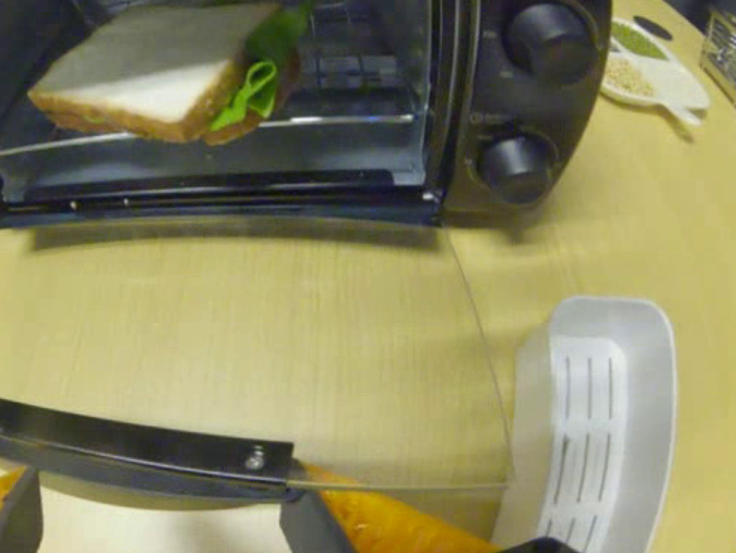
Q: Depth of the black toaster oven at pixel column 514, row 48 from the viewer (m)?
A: 0.162 m.
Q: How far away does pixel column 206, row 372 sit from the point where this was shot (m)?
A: Looks like 0.236 m.
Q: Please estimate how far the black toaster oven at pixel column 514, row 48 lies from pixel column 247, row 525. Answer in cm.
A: About 25.6 cm, straight-line.
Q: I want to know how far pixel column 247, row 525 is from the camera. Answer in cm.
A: The camera is 20.0 cm from pixel column 247, row 525.
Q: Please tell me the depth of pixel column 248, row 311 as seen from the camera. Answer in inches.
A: Approximately 9.9 in.
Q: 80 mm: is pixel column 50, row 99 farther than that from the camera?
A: yes
